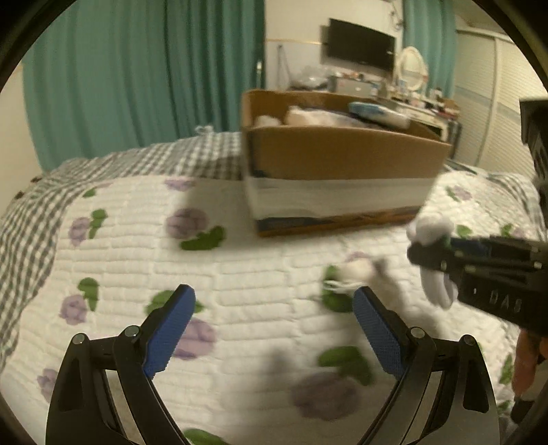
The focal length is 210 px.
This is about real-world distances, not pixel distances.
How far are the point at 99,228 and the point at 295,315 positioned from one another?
0.240m

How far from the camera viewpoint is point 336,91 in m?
1.332

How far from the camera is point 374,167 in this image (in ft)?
0.521

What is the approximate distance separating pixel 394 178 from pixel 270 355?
0.611 feet

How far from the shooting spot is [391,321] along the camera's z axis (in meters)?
0.075

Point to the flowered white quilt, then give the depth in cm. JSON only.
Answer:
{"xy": [239, 274], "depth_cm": 18.2}

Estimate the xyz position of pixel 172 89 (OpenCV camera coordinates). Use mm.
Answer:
(-911, -1287, 1453)

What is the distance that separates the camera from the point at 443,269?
0.103 metres

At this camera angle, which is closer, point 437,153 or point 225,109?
point 437,153

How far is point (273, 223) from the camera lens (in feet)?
0.638

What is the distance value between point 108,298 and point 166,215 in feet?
0.366

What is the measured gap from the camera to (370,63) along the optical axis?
1.370 metres

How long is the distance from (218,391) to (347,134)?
206 millimetres

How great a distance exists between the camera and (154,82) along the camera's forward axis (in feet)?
3.817

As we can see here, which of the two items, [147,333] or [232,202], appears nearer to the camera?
[147,333]

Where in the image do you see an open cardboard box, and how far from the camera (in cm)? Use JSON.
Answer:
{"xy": [338, 157], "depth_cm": 14.9}

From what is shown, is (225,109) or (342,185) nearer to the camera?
(342,185)

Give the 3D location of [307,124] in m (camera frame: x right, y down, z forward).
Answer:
(0.037, -0.114, 0.203)

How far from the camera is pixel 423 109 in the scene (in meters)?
1.390
